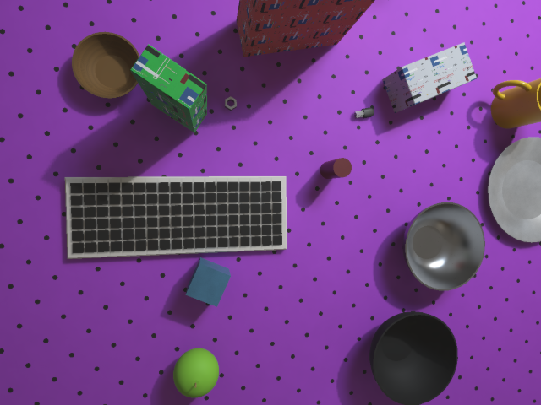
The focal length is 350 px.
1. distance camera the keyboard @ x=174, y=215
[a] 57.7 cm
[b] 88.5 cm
a
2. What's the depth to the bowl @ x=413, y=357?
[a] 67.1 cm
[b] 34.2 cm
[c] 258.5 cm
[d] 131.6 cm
a
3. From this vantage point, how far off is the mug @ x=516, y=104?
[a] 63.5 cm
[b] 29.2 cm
a
